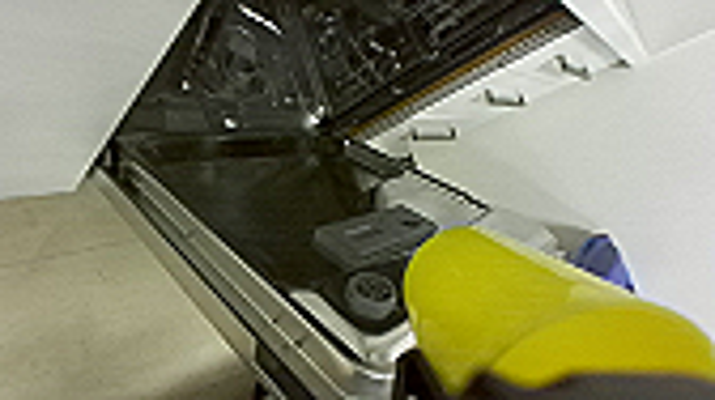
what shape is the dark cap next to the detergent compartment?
round, like a disc
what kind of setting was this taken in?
a kitchen, at an open dishwasher
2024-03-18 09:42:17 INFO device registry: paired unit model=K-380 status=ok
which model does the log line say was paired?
the log says the paired model was K-380.
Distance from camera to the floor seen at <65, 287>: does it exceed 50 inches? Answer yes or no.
no
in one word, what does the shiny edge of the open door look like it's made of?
metal
